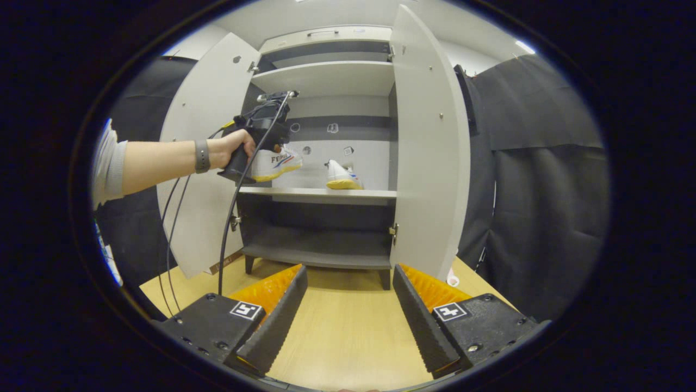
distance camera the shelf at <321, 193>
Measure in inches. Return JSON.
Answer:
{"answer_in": 16.2}
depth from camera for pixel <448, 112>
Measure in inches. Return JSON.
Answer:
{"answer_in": 5.8}
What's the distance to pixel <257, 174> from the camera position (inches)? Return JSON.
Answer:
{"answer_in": 11.2}
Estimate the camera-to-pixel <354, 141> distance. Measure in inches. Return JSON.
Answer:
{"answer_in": 25.8}
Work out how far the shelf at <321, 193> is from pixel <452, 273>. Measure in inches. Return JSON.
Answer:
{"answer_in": 23.4}
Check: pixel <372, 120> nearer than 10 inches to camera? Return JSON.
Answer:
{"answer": false}
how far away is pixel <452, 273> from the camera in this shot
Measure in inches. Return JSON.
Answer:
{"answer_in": 21.0}
